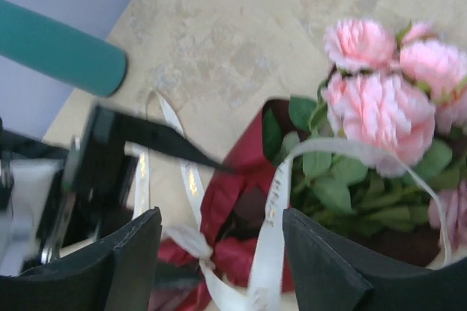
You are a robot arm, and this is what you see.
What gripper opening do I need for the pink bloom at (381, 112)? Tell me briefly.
That'd be about 2.1 inches.
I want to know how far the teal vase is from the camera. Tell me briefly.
About 17.8 inches.
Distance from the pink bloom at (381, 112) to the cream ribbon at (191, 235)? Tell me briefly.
Close to 9.1 inches.
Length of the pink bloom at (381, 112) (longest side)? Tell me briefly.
around 3.6 inches
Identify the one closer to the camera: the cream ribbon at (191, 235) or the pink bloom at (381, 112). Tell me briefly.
It's the pink bloom.
